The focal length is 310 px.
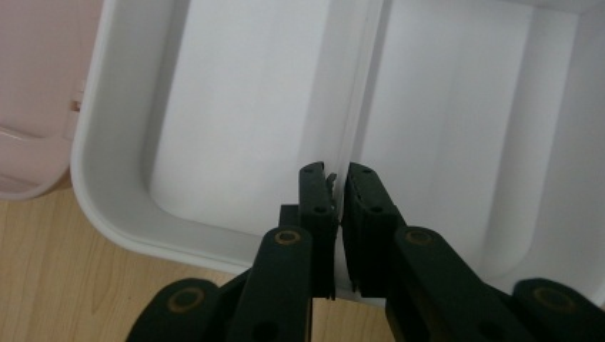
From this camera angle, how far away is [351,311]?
21.6 cm

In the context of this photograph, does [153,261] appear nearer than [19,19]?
No

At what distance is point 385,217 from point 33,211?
0.892 feet

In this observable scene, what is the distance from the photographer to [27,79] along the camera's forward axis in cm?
14.0

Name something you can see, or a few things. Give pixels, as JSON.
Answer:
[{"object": "thin divider", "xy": [357, 91]}]

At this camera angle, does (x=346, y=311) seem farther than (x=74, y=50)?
Yes

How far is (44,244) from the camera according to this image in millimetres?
230

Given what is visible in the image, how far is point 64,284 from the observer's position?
0.229 m

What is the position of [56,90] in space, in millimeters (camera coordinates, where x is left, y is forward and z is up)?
(110, 137, 36)

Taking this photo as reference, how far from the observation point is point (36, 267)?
0.230 m

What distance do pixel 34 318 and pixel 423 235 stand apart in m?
0.293

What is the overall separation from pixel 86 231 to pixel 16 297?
0.073 metres

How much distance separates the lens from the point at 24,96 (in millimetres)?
139

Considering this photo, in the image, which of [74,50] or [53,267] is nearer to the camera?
[74,50]

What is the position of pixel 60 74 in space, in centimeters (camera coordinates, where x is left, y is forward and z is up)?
(10.9, 13.8, 4.3)

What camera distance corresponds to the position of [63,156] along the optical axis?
0.122 m

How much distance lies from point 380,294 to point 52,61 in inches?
6.57

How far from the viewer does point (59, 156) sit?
12.3cm
